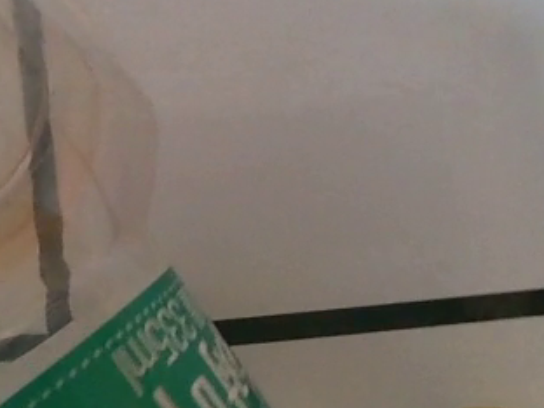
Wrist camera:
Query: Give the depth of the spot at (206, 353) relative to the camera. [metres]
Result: 0.085 metres
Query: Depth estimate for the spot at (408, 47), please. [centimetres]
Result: 10.3 centimetres
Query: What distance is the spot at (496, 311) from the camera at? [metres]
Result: 0.105 metres
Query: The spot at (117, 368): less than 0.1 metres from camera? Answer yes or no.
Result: yes
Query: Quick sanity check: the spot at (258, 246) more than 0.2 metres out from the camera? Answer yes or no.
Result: no
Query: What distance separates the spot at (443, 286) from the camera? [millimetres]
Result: 104 millimetres
